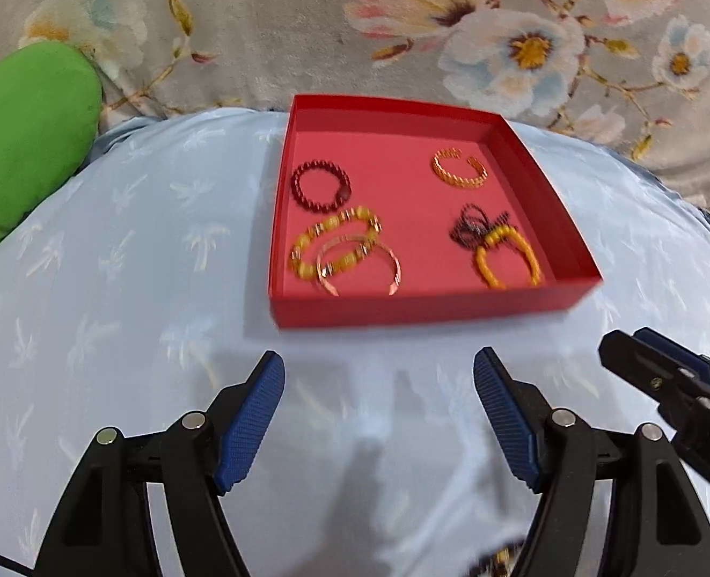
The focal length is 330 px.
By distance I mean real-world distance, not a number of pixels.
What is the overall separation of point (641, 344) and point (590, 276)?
13.6 cm

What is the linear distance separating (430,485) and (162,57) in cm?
55.3

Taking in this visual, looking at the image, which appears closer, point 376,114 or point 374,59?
point 376,114

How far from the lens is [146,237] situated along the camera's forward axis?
244 mm

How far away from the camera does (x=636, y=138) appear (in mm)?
406

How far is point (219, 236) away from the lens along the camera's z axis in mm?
251

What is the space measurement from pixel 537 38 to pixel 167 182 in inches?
19.54

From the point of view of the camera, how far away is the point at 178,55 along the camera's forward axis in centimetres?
32.1

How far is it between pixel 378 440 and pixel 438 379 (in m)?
0.055

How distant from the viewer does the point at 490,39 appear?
31.8cm

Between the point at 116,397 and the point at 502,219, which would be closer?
the point at 116,397

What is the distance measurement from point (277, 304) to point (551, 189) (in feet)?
0.840

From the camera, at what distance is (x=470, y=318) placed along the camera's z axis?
222mm

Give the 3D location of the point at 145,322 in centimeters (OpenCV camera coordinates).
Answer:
(-14.7, 2.6, 19.8)

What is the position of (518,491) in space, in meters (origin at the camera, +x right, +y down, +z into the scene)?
(0.094, 0.124, 0.152)

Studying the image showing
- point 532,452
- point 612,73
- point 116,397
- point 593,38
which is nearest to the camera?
point 532,452

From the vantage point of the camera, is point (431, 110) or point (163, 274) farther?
point (431, 110)

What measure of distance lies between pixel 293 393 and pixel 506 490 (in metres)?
0.140

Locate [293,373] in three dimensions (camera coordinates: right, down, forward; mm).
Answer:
(-37, 51, 192)

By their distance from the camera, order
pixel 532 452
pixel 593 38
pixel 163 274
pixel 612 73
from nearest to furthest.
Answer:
1. pixel 532 452
2. pixel 163 274
3. pixel 593 38
4. pixel 612 73

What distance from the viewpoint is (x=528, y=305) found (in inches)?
8.54

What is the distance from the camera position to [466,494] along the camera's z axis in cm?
15.2

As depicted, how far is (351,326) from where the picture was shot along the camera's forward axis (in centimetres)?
21.2
